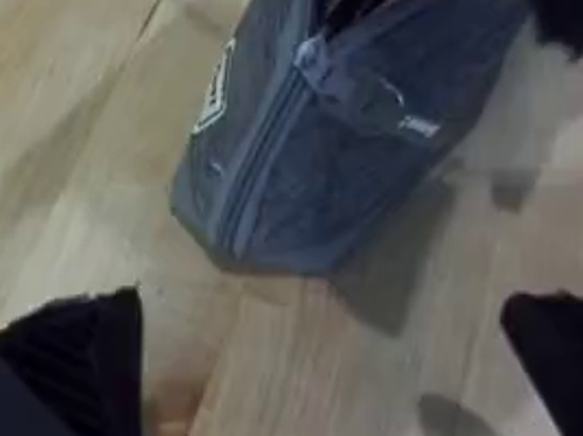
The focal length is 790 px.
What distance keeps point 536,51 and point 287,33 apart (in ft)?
0.554

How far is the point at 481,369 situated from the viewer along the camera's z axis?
31.6 cm

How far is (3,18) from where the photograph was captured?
39.4 centimetres

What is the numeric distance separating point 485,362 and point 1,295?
0.194 metres

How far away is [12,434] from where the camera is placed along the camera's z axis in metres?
0.097

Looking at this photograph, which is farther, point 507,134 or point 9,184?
point 507,134

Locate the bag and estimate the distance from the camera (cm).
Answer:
(326, 114), 27.8 cm

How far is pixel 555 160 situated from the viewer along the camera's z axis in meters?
0.367

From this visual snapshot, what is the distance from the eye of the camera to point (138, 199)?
1.130 ft

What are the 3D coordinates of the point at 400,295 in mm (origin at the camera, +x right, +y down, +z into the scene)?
(42, 31, 330)

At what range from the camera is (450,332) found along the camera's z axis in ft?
1.060

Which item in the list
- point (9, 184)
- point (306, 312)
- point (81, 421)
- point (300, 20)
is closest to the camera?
point (81, 421)

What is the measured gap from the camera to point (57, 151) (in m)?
0.355

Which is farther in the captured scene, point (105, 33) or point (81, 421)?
point (105, 33)

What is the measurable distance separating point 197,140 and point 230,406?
10.5 centimetres

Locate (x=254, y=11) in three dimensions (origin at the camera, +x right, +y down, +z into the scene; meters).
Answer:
(-0.015, -0.078, 0.308)

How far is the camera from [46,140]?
14.05 inches

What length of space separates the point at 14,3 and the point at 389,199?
8.63 inches
